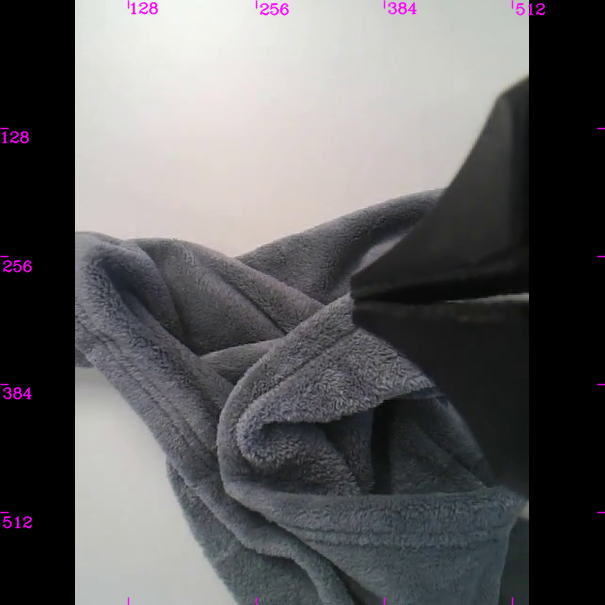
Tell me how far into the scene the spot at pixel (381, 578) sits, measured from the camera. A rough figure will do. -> 219 mm
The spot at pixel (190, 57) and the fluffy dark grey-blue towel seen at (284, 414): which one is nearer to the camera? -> The fluffy dark grey-blue towel seen at (284, 414)
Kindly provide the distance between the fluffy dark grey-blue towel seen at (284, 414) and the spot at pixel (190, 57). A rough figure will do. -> 259 mm
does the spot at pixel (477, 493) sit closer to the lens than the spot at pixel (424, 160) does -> Yes
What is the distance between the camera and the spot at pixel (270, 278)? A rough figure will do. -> 290 mm
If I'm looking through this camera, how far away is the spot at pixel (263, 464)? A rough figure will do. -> 242 mm
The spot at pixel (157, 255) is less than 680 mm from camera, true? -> Yes
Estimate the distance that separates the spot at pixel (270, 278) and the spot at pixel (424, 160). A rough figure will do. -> 127 mm
